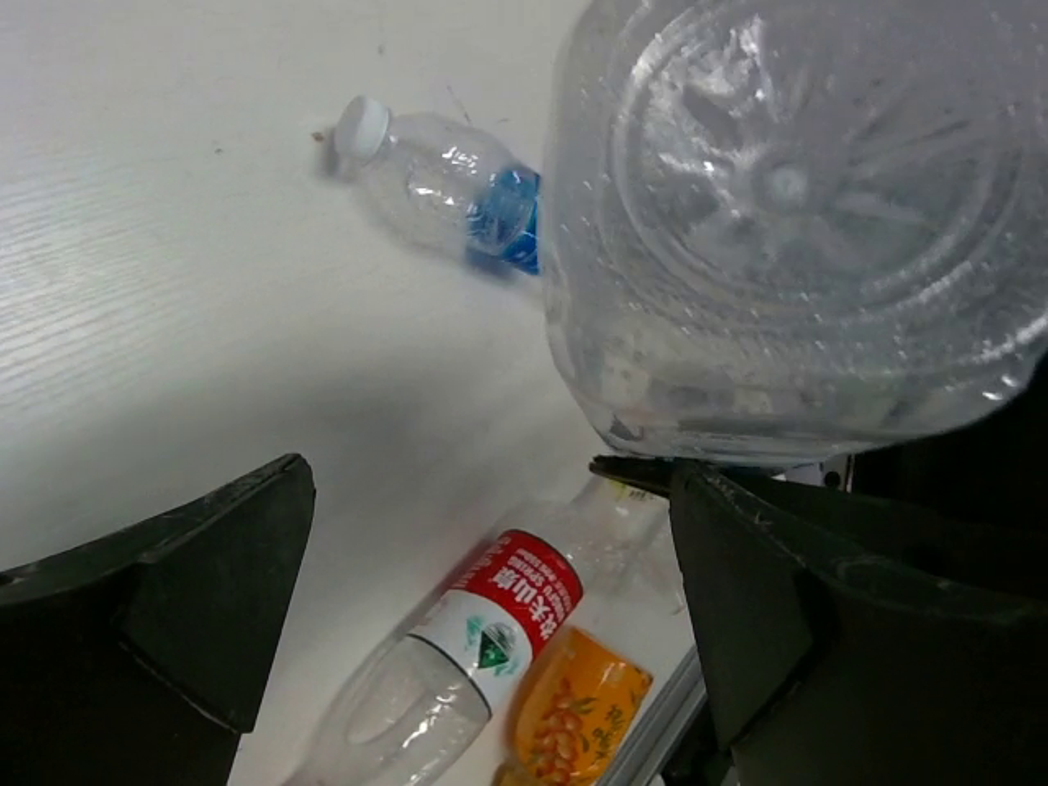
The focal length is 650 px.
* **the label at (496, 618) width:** 60 mm.
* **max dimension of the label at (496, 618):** 86 mm.
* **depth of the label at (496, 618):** 343 mm.
